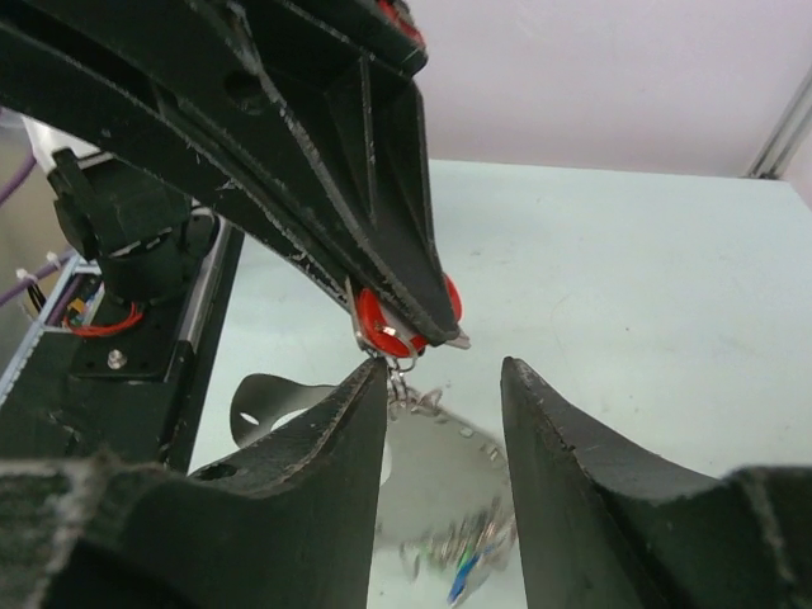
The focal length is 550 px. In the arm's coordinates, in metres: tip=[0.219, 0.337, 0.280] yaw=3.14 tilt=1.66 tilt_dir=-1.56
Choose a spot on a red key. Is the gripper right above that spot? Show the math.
Red key: pixel (386, 324)
Where the gripper would land: below the picture
Gap right in the picture ~ -0.016 m
Gap up in the picture ~ 0.004 m
Picture right, in the arm's axes = (cos(yaw), sin(yaw)) = (cos(3.14), sin(3.14)) = (-1.000, 0.002)
Picture up, in the arm's axes = (-sin(yaw), cos(yaw)) = (-0.002, -1.000)
Move = gap right * picture right + gap up * picture up = -0.016 * (-1.000, 0.002) + 0.004 * (-0.002, -1.000) = (0.016, -0.004) m
New position = tip + move = (0.219, 0.337) + (0.016, -0.004) = (0.235, 0.333) m
Distance to move = sqrt(0.016**2 + (-0.004)**2) = 0.016 m
Lined up (within 0.02 m)? 0.016 < 0.02, so yes
